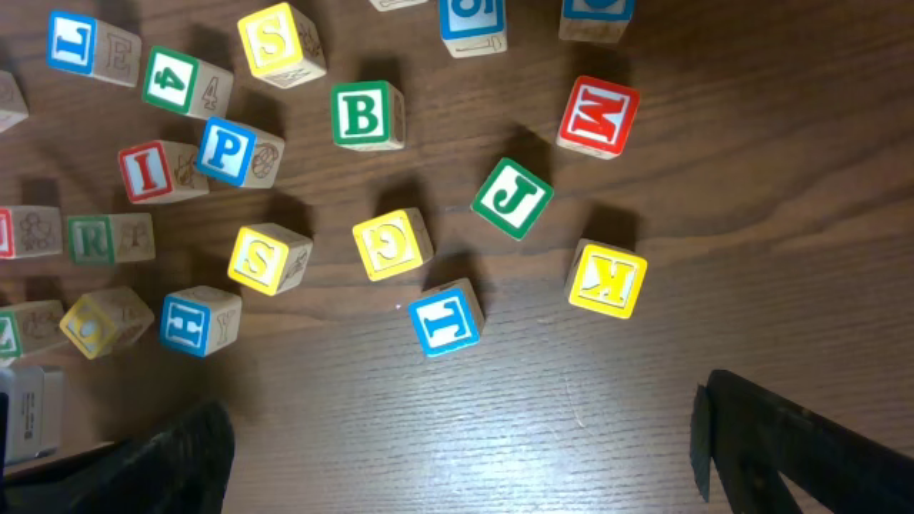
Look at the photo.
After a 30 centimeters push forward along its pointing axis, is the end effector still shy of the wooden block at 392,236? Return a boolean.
False

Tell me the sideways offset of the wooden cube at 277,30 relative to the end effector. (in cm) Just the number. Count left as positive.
8.9

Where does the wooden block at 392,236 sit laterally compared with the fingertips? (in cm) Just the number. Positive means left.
3.1

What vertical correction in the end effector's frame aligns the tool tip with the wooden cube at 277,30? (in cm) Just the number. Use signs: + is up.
7.8

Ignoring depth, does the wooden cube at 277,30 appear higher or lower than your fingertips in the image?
Higher

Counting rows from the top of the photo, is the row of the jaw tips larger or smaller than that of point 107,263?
Larger

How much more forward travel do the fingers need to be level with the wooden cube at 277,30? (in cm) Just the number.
18.6

